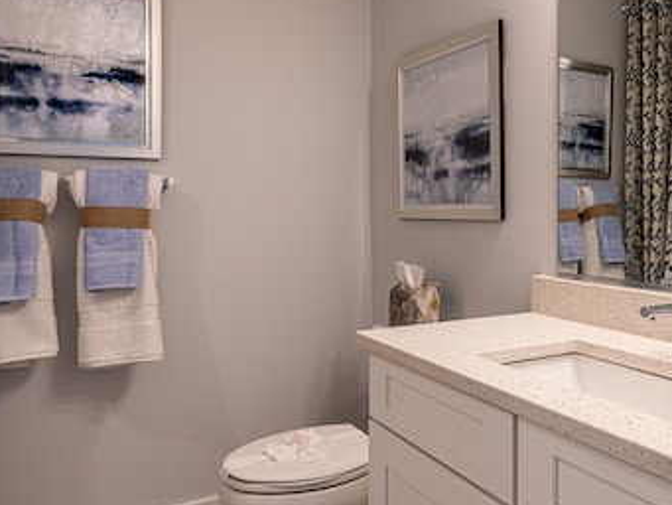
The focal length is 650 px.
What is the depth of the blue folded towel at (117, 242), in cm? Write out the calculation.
Opposite edges: (115, 168), (115, 291)
Real span ≈ 39.1 cm
Span in pixels = 291 − 168 = 123 px
Depth = focal length × real span ÷ span in pixels = 650 × 39.1 ÷ 123 = 206.6 cm
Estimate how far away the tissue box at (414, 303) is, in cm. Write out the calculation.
Opposite edges: (388, 303), (441, 303)
Real span ≈ 17.1 cm
Span in pixels = 441 − 388 = 53 px
Depth = focal length × real span ÷ span in pixels = 650 × 17.1 ÷ 53 = 209.7 cm
